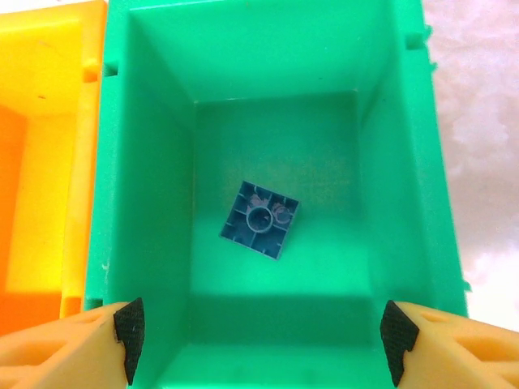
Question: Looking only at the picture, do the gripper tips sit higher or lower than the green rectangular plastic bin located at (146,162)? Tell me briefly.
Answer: In the picture, the gripper tips appear lower than the green rectangular plastic bin located at (146,162).

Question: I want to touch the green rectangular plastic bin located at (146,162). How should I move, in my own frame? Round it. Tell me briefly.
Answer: 5 cm to the left, 3 cm up and 6 cm forward in the hand's frame.

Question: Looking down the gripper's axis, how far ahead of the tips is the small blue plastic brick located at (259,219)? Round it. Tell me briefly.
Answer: Approx. 8 cm.

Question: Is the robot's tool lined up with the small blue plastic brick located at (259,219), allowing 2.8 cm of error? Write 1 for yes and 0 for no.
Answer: 1

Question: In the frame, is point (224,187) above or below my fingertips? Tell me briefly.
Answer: Point (224,187) appears above the fingertips in the frame.

